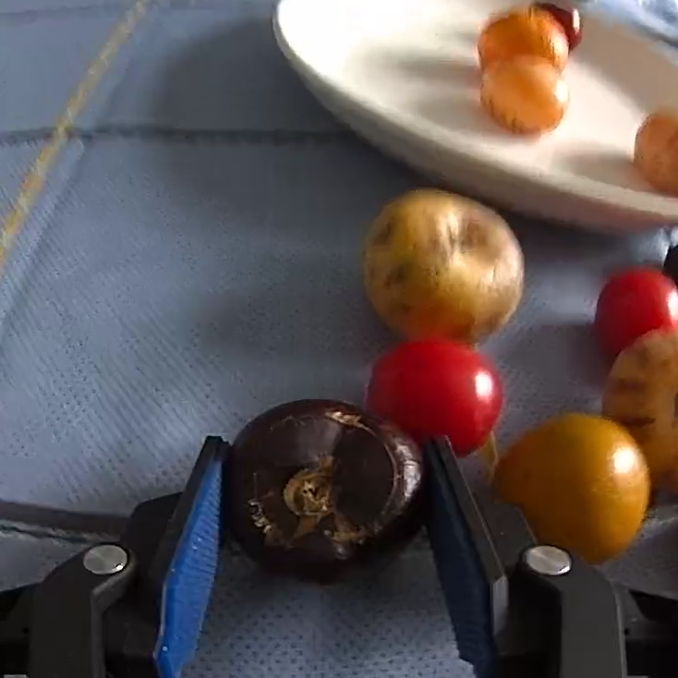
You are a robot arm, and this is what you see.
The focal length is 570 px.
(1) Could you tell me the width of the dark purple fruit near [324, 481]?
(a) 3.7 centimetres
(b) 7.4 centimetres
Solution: a
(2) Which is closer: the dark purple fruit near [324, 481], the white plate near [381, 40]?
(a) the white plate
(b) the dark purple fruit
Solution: b
